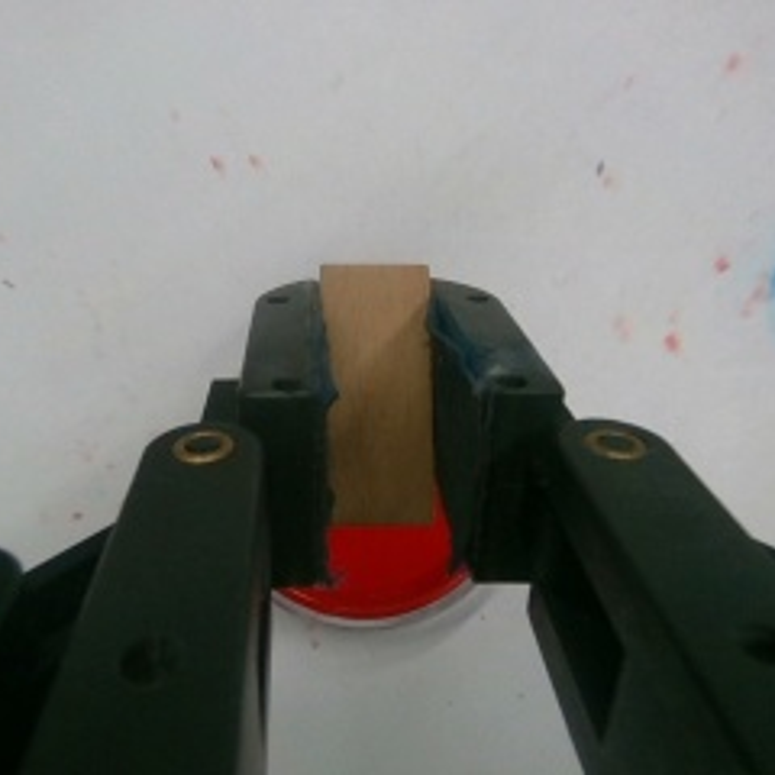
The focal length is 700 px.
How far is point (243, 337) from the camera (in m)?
0.204
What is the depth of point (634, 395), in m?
0.194
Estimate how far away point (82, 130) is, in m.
0.228
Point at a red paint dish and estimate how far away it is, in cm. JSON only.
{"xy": [395, 576], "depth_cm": 17.0}
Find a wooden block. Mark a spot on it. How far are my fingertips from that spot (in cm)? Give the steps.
Where the fingertips would meet: at (367, 357), depth ≈ 10.8 cm
Wooden block: at (376, 298), depth ≈ 10.7 cm
Ahead = object depth - fingertip depth = 10.7 - 10.8 = -0.1 cm
Right of the fingertips ≈ 0.1 cm
Down from the fingertips ≈ -0.9 cm
Total distance = sqrt(ahead^2 + right^2 + down^2) = sqrt((-0.1)^2 + 0.1^2 + (-0.9)^2) = 0.9 cm
